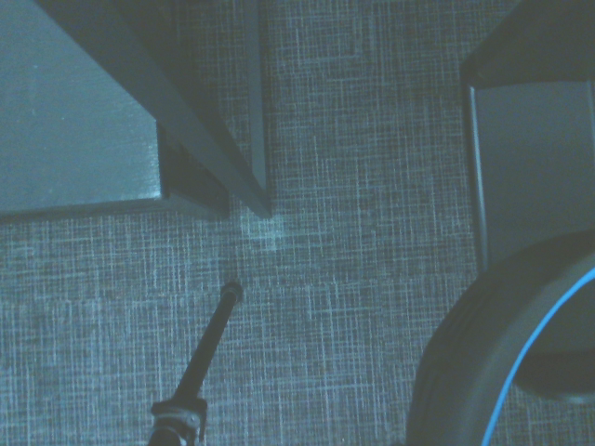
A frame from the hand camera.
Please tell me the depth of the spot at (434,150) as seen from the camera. Depth: 79.6 cm.
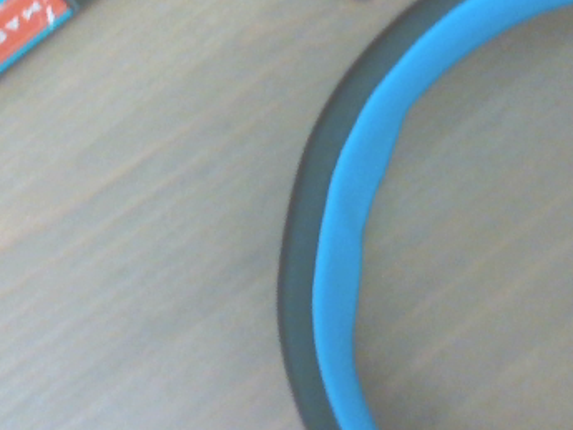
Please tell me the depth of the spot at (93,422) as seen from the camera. Depth: 21.0 cm.
